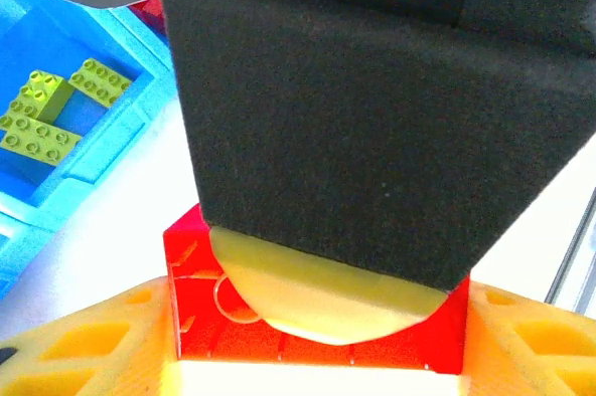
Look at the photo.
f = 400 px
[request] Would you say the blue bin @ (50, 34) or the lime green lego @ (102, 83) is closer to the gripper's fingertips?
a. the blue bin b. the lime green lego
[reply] b. the lime green lego
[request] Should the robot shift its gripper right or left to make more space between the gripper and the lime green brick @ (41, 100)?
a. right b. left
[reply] a. right
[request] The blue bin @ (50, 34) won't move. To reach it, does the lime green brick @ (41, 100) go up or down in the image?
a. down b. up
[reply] b. up
